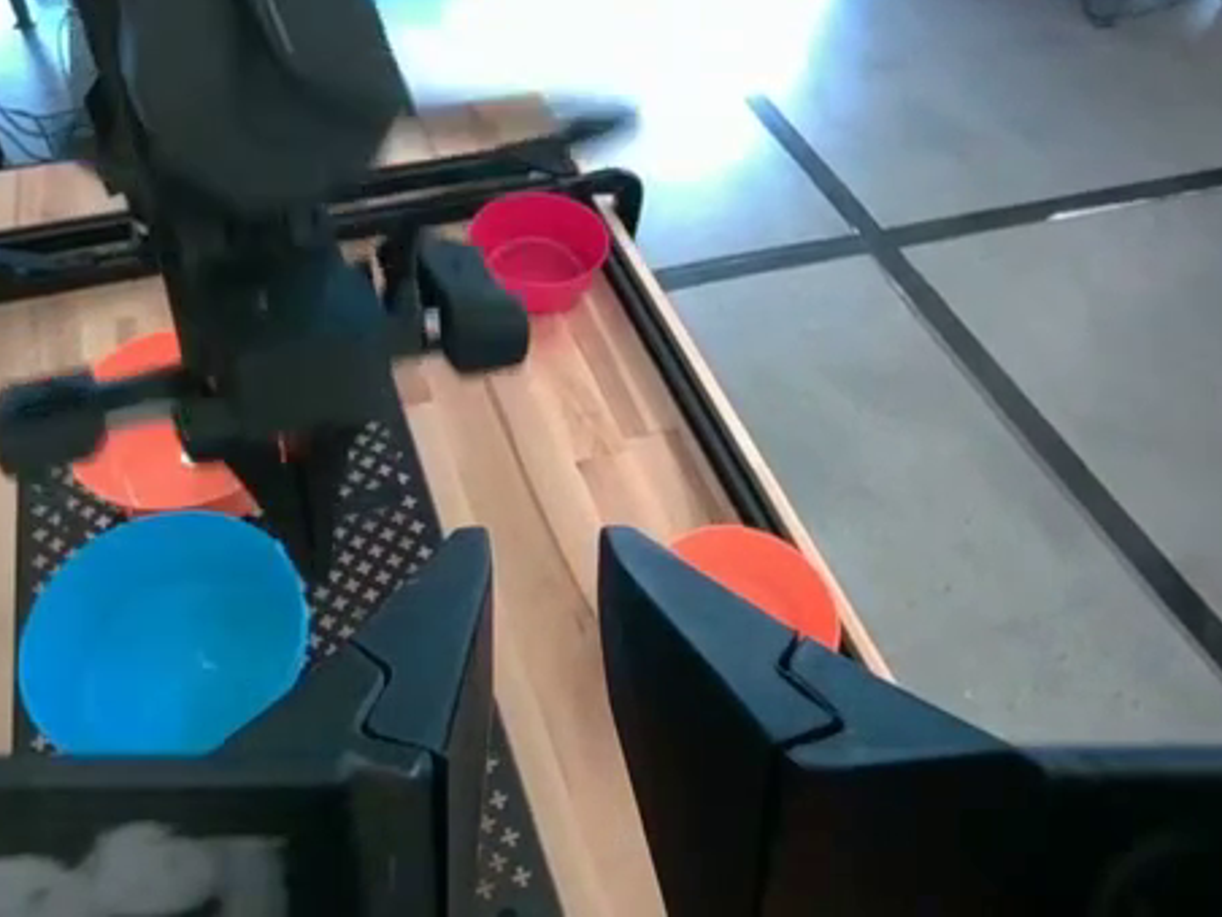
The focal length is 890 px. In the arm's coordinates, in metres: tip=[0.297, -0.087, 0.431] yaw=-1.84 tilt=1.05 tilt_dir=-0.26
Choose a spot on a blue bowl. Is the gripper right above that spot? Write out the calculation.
Blue bowl: at (168, 620)
Where the gripper would land: below the picture
Offset right in the picture ≈ -0.162 m
Offset up in the picture ≈ 0.141 m
Picture right, in the arm's axes = (cos(yaw), sin(yaw)) = (cos(-1.84), sin(-1.84)) = (-0.266, -0.964)
Picture up, in the arm's axes = (-sin(yaw), cos(yaw)) = (0.964, -0.266)
Move = offset right × picture right + offset up × picture up = -0.162 × (-0.266, -0.964) + 0.141 × (0.964, -0.266) = (0.179, 0.119) m
New position = tip + move = (0.297, -0.087) + (0.179, 0.119) = (0.476, 0.032) m
Length of the move = √(0.179² + 0.119²) = 0.215 m
Lined up (within 0.02 m)? 0.215 ≥ 0.02, so no
